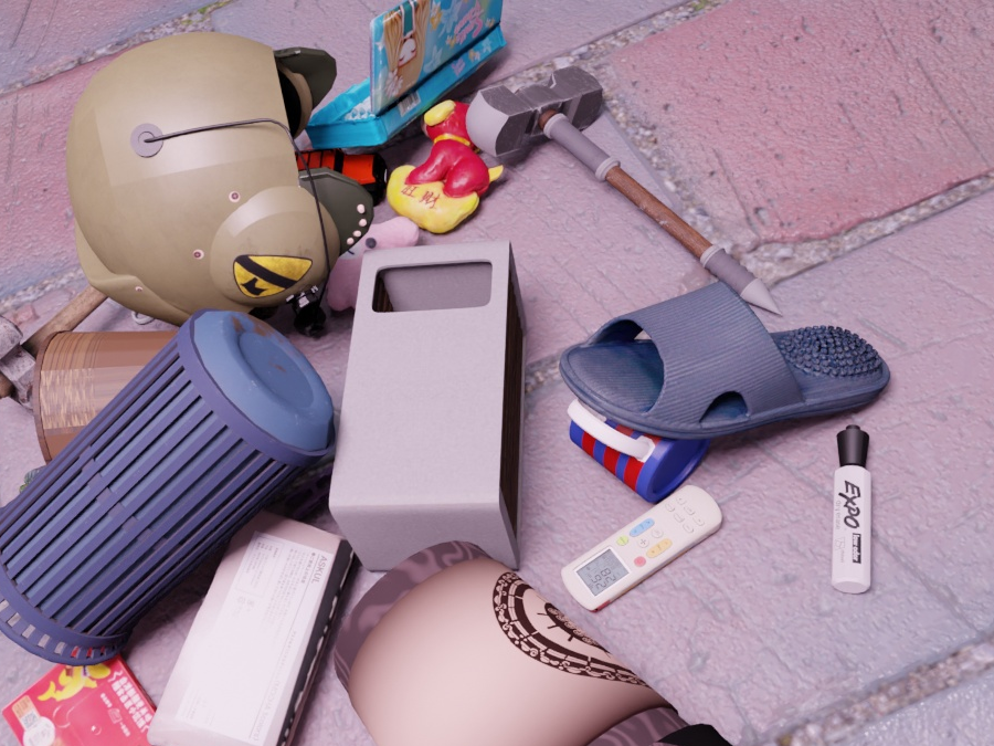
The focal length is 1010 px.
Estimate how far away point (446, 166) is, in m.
0.91
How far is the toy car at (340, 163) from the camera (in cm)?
97.3
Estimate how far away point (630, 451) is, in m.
0.70
